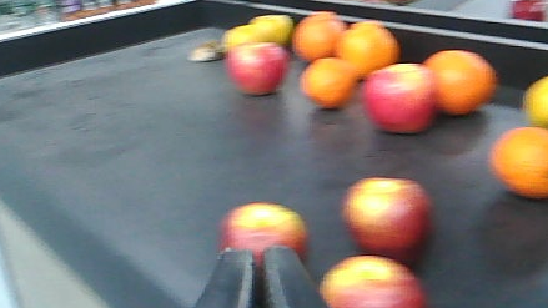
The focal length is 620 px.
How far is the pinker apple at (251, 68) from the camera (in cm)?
105.0
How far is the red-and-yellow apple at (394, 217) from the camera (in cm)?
53.0
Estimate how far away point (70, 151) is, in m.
0.881
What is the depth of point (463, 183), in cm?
69.8
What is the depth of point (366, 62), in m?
1.030
